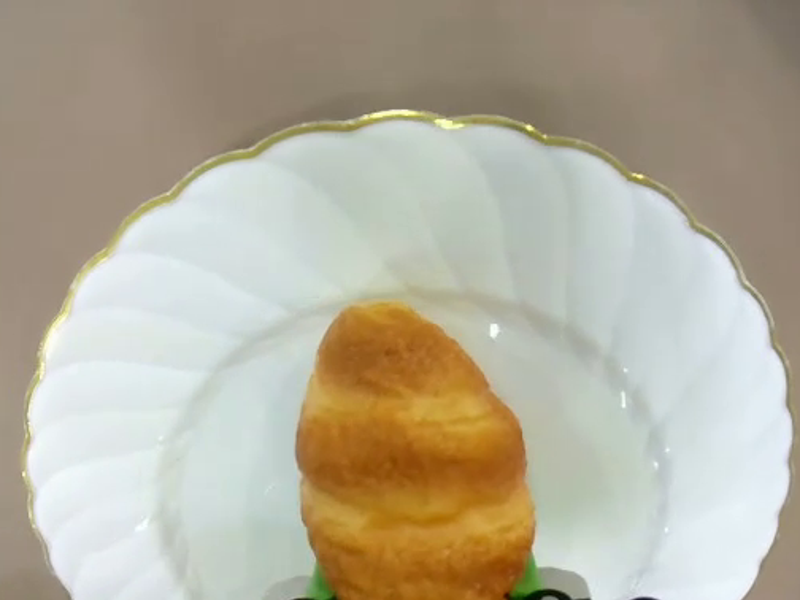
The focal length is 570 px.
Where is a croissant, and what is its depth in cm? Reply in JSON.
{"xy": [413, 470], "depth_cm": 9.9}
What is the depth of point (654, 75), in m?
0.109
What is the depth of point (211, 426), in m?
0.134
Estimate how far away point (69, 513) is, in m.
0.139
